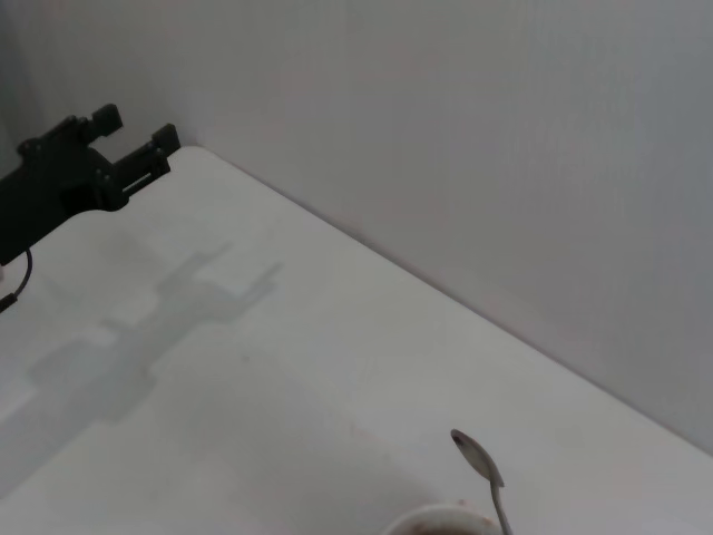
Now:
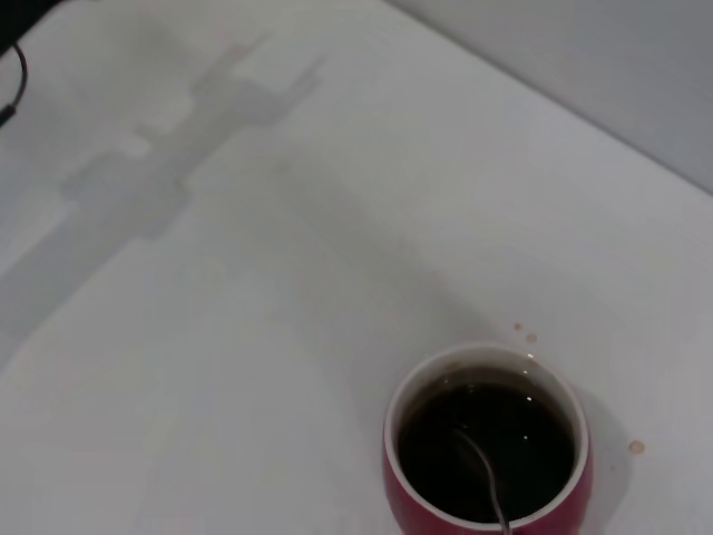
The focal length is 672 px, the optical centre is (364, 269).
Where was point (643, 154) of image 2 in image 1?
[548, 355]
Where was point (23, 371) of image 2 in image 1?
out of view
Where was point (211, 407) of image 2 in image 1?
out of view
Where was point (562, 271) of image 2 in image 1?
[493, 451]
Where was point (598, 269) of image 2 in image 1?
[523, 450]
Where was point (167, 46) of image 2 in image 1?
[135, 251]
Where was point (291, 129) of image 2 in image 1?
[251, 325]
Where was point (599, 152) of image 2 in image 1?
[514, 352]
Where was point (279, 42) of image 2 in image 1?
[238, 253]
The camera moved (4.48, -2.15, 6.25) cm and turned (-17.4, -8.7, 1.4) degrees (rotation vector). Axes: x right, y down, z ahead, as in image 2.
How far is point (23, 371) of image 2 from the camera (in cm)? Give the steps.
Match in image 1: out of view, so can't triangulate
Depth ~ 41.4 cm
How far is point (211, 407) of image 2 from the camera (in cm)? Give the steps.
Match in image 1: out of view, so can't triangulate
Depth ~ 38.3 cm
